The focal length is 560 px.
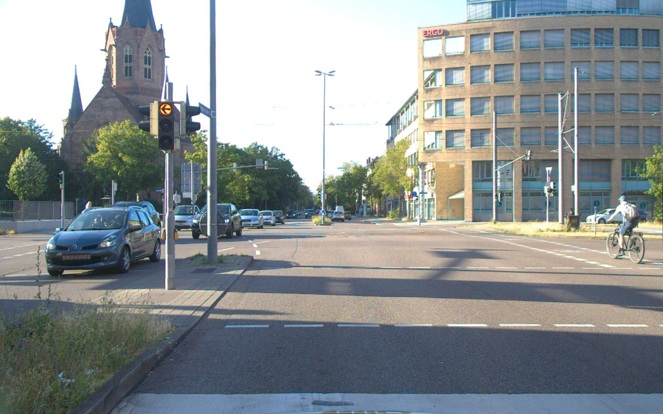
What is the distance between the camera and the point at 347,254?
16580 mm

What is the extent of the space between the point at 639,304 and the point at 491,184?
58.1 meters

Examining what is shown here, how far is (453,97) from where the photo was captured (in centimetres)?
6568

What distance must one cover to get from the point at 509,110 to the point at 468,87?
5.40m

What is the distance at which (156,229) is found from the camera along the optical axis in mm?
15083

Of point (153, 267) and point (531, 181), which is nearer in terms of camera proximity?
point (153, 267)

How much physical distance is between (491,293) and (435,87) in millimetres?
59546

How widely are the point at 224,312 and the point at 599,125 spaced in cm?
6414

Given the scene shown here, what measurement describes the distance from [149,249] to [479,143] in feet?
182

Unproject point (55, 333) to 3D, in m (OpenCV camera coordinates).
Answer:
(-2.63, 1.15, 5.20)

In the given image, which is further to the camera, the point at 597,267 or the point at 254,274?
the point at 597,267

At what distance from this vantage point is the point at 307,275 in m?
11.8

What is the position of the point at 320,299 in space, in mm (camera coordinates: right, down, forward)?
(-265, 1470, 8933)

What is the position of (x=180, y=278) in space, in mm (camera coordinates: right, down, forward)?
(-3209, 1458, 11439)

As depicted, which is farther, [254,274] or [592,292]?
[254,274]

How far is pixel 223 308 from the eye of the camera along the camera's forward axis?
8.27 metres

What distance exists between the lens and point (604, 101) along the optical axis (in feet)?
207

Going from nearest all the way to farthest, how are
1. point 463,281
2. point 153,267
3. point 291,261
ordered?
point 463,281
point 153,267
point 291,261

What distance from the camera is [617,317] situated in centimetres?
763

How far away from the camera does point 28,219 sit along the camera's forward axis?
32751 millimetres

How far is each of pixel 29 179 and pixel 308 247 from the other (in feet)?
150

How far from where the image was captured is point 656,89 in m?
63.6

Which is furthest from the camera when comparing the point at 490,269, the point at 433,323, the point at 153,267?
the point at 153,267
